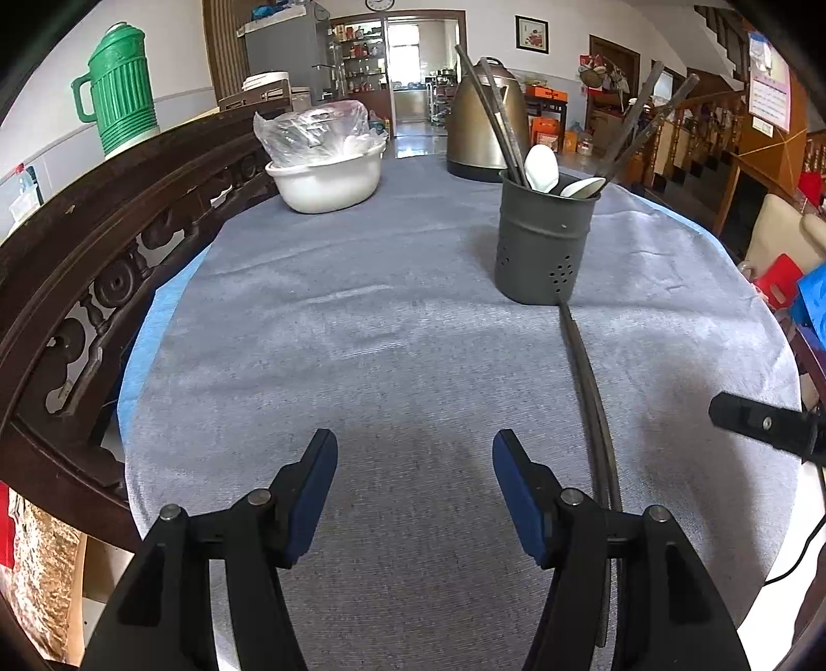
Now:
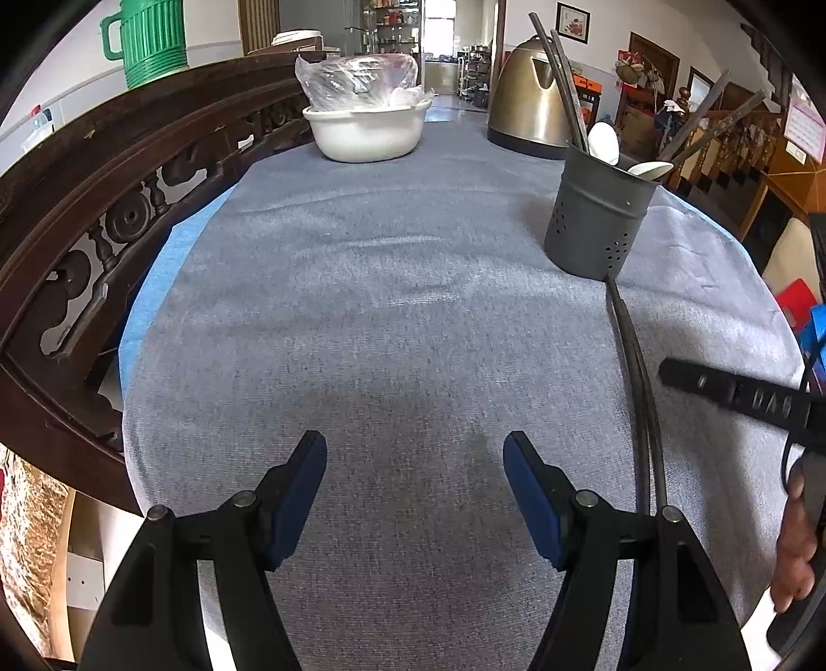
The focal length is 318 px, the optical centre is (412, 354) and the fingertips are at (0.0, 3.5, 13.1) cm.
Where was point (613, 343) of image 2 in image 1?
[563, 367]
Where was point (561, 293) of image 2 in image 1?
[508, 324]
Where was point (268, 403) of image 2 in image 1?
[244, 453]
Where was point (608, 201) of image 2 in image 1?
[543, 228]
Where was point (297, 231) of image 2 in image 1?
[264, 291]
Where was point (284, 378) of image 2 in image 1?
[256, 430]
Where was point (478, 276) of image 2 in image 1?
[425, 319]
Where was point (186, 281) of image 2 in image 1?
[170, 344]
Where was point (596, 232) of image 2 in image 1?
[537, 259]
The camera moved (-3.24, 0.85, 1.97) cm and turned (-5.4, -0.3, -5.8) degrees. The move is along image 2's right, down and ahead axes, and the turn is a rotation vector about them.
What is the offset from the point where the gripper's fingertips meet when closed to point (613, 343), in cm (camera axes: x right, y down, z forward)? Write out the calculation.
Same point in image 1: (563, 367)
Lens distortion: too large to triangulate
Depth by eye ≈ 19.0 cm
Right of the camera ≈ 14.1 cm
Down from the camera ≈ -0.8 cm
Offset = (right, down, depth) - fingertips = (14.1, -0.8, 19.0) - (0.0, 3.5, 13.1) = (14.1, -4.3, 5.9) cm
If I closed now, would that point be between the fingertips? no
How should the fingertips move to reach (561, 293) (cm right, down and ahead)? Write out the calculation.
Same point in image 1: (508, 324)
Lens distortion: too large to triangulate
Depth by eye ≈ 21.7 cm
Right of the camera ≈ 11.2 cm
Down from the camera ≈ -4.6 cm
Offset = (right, down, depth) - fingertips = (11.2, -4.6, 21.7) - (0.0, 3.5, 13.1) = (11.2, -8.1, 8.6) cm
If I closed now, would that point be between the fingertips? no
